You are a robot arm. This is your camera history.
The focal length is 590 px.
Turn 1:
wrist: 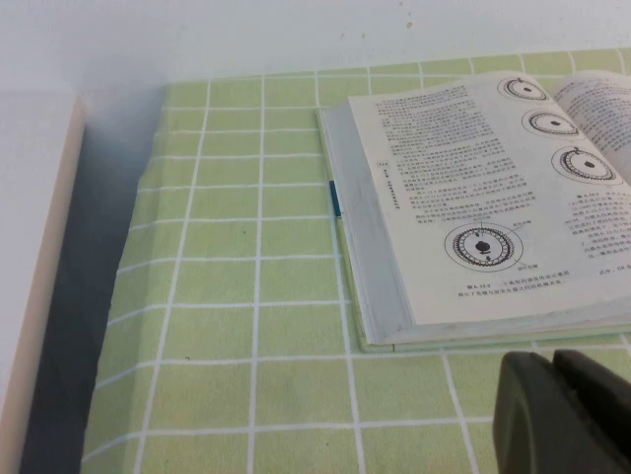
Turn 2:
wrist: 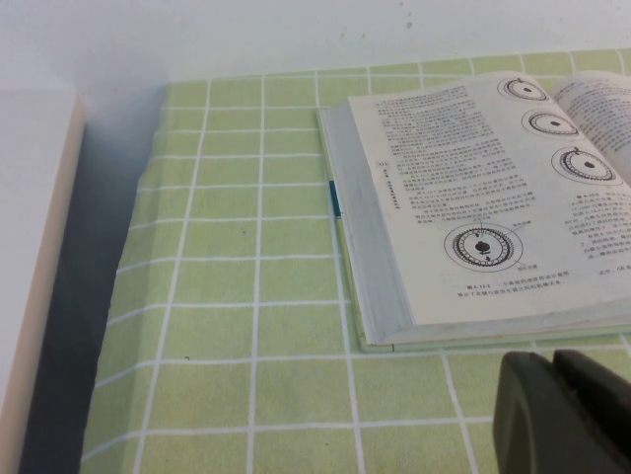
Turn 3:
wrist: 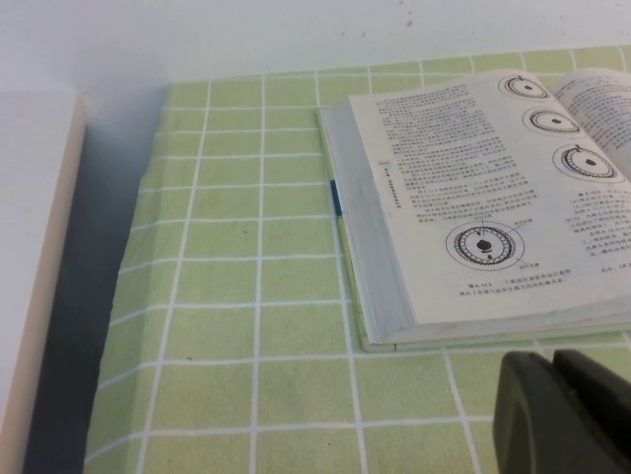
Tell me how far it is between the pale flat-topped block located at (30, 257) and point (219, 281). 12.8 centimetres
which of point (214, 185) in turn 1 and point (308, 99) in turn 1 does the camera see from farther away point (308, 99) in turn 1
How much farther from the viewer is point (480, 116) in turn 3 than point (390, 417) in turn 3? 18.0 centimetres
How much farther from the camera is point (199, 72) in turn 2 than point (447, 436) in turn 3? 28.2 centimetres
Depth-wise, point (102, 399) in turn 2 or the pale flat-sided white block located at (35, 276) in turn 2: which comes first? point (102, 399) in turn 2
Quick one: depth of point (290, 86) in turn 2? 55.4 centimetres
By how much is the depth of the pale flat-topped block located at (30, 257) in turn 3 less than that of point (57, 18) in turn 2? 12.5 centimetres
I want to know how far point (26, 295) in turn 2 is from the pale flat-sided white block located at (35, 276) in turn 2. 1.8 centimetres
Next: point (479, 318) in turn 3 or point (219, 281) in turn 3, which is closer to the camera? point (479, 318) in turn 3
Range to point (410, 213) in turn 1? 38.4 centimetres
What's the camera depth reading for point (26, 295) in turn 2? 35.7 centimetres
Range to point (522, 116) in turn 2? 45.8 centimetres
